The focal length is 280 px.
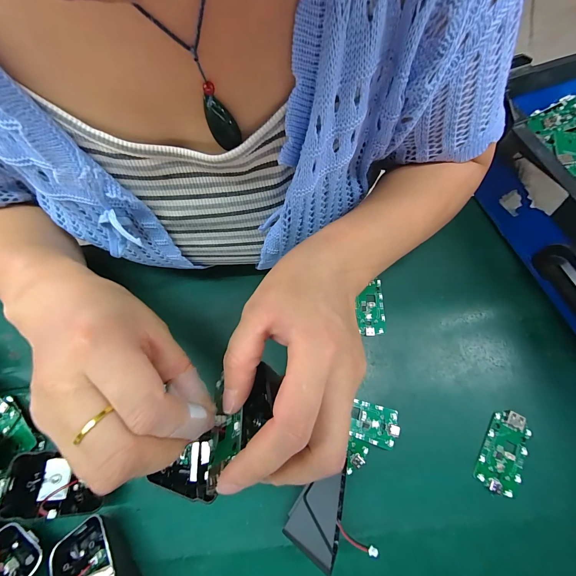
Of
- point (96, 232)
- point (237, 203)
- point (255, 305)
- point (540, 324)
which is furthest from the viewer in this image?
point (540, 324)

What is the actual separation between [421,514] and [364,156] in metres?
0.28

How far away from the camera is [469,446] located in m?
0.24

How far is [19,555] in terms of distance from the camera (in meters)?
0.22

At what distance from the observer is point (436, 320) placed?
0.27 metres

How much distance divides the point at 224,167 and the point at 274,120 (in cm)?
4.2

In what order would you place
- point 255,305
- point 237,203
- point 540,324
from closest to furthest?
point 255,305
point 237,203
point 540,324

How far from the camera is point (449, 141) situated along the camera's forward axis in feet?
0.68

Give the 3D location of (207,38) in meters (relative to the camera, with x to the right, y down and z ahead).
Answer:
(-0.037, -0.113, 0.127)

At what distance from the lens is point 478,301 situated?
0.911 ft

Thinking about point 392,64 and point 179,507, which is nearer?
point 392,64

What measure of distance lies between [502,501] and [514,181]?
27.6cm

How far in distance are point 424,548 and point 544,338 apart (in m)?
0.21

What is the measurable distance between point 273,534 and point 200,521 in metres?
0.06

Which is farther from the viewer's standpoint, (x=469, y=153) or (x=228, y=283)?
(x=228, y=283)

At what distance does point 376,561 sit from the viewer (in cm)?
21.2

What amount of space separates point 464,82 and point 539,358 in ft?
0.79

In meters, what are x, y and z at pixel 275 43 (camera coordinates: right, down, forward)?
(-0.006, -0.117, 0.133)

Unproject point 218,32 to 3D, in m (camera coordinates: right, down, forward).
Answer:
(-0.031, -0.115, 0.126)

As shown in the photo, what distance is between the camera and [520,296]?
10.91 inches

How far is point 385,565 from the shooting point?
211mm

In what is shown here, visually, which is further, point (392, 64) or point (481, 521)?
point (481, 521)

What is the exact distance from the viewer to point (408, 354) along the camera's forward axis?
26.6 centimetres
